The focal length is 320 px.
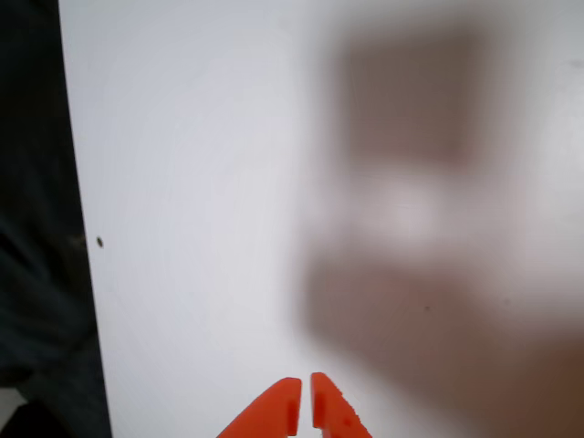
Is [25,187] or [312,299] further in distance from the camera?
[25,187]

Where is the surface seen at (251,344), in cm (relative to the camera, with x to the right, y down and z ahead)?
(-2.3, 7.1, 18.6)

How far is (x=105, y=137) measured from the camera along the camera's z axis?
0.691 feet

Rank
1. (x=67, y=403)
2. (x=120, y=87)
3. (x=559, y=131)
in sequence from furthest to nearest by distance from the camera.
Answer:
(x=67, y=403), (x=120, y=87), (x=559, y=131)

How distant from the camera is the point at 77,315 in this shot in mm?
474

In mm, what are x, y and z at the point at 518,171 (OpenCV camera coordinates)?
(67, -15, 94)

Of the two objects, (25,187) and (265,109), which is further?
(25,187)

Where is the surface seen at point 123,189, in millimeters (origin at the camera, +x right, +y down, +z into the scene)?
(-113, -23, 217)

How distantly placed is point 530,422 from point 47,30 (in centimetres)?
43.9

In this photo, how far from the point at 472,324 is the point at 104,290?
284 millimetres

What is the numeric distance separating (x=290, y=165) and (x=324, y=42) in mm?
48

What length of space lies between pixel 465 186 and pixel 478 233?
16 mm

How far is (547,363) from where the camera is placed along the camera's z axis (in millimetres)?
102

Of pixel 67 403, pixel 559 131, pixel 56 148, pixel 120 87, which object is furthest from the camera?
pixel 67 403

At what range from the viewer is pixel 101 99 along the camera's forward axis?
20.1 cm

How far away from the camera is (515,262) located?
0.100 m

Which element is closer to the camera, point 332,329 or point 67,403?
point 332,329

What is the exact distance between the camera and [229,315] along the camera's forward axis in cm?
19.1

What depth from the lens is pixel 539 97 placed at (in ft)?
0.284

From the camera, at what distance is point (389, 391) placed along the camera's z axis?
0.140 meters

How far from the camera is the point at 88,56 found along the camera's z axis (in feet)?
0.641

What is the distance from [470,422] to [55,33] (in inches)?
16.57

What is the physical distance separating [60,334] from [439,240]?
0.597 metres
